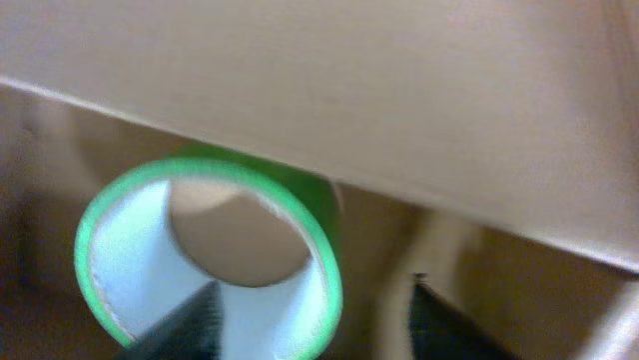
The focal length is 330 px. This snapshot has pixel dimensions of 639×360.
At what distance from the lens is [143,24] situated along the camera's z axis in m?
0.069

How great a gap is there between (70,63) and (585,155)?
10.8 centimetres

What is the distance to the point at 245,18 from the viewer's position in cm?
7.3

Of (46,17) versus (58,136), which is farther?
(58,136)

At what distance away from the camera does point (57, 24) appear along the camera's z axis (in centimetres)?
6.6

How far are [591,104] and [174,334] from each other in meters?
0.101

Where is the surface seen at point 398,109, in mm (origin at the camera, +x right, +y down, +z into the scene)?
(18, -15, 69)

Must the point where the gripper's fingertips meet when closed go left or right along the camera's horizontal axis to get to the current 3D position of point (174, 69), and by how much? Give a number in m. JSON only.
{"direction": "left", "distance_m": 0.029}

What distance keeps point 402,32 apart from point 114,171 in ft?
0.472

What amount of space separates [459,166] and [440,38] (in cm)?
3.0

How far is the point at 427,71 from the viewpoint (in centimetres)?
7.1

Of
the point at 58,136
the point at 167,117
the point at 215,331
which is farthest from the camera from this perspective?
the point at 58,136

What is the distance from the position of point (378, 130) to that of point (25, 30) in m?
0.075

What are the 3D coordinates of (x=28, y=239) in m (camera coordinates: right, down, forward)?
(-0.149, 0.031, 0.166)

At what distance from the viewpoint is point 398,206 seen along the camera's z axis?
6.01 inches

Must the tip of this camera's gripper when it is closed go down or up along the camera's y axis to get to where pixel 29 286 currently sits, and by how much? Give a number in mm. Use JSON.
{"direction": "down", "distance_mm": 24}

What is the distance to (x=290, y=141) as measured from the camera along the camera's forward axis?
66 mm

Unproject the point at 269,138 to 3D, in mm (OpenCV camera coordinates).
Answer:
(-10, -8, 65)

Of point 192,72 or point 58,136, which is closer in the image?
point 192,72

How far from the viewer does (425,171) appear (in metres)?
0.067

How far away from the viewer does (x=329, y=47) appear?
71 millimetres

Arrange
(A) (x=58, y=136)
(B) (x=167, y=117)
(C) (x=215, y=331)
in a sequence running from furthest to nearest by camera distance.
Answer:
(A) (x=58, y=136) > (C) (x=215, y=331) > (B) (x=167, y=117)

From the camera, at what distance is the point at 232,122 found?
0.215 feet

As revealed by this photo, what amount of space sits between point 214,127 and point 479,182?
2.19 inches

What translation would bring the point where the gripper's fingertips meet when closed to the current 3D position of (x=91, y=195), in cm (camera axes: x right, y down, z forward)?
(-11.0, -2.7, 6.3)

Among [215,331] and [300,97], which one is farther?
[215,331]

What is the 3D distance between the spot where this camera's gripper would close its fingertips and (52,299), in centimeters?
16.7
